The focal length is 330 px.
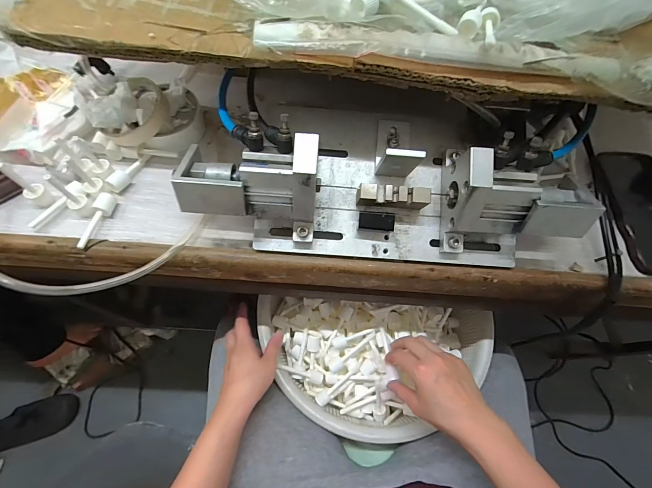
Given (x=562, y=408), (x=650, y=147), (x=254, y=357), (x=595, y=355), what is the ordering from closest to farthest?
(x=254, y=357)
(x=650, y=147)
(x=595, y=355)
(x=562, y=408)

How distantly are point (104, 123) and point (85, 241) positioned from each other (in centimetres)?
13.3

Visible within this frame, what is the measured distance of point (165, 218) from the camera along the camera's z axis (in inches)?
14.49

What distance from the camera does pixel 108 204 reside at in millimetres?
359

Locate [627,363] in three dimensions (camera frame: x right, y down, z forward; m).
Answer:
(1.065, 0.425, 1.154)

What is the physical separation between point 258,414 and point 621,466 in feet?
4.076

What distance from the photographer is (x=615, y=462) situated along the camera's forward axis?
3.325 feet

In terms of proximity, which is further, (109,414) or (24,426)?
(109,414)

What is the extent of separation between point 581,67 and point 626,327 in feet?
2.826

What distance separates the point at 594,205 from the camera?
29.4 centimetres

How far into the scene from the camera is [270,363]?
1.367 feet

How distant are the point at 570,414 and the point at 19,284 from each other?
1411 millimetres

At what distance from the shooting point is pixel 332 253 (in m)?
0.346

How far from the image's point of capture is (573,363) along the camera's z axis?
1015 mm

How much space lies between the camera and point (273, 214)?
312 mm

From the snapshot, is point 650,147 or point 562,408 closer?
point 650,147

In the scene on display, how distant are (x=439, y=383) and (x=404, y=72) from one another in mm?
312

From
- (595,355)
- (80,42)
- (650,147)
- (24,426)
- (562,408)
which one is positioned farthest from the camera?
(562,408)

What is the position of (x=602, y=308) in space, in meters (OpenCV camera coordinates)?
(0.317, 0.074, 0.374)

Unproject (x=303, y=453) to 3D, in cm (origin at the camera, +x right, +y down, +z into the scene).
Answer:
(-2.7, 25.6, 39.8)

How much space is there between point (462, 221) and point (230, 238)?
24.0 cm

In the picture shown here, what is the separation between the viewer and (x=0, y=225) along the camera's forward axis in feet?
1.163

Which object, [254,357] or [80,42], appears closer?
[80,42]
